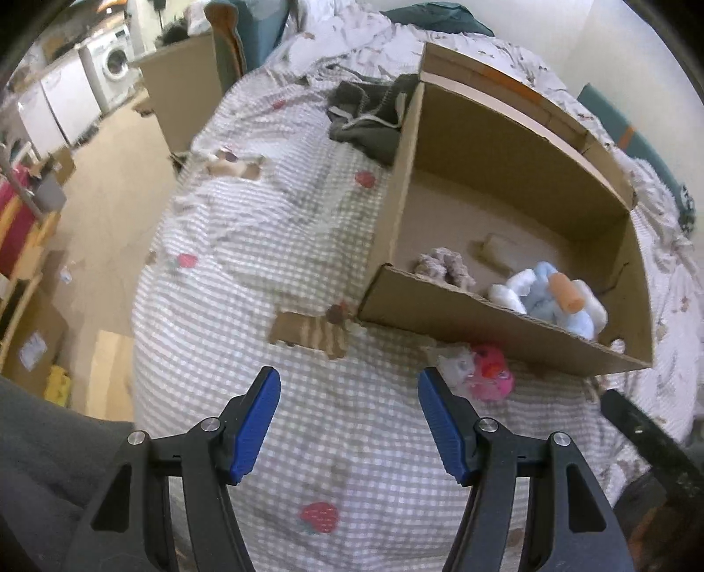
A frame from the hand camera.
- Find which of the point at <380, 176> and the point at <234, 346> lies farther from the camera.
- the point at <380, 176>
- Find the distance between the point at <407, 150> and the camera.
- 0.144 m
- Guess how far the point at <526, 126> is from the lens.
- 0.169 m
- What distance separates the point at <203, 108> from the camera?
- 0.544 m
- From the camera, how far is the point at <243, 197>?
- 0.241 m
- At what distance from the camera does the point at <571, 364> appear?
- 0.168 m
